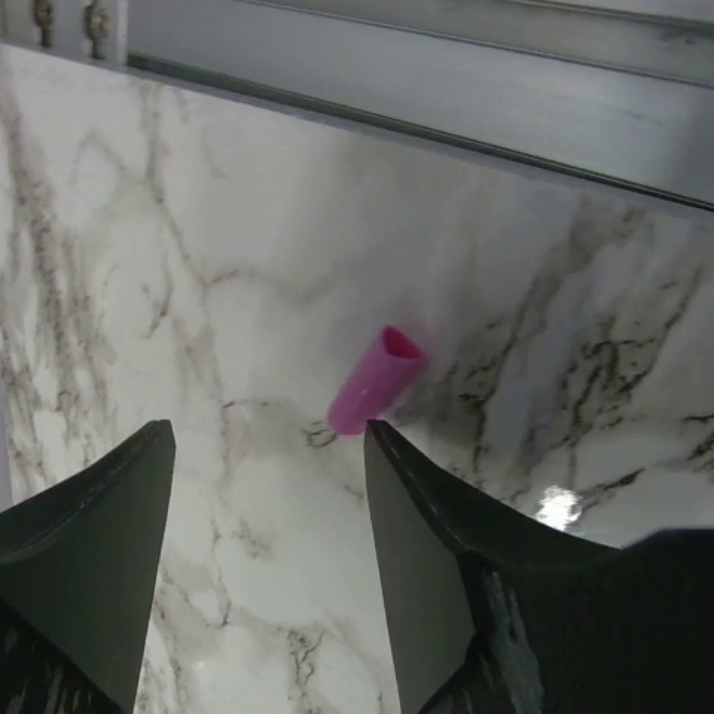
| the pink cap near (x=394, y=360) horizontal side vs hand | right |
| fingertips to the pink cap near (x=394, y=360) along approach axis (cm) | 1 |
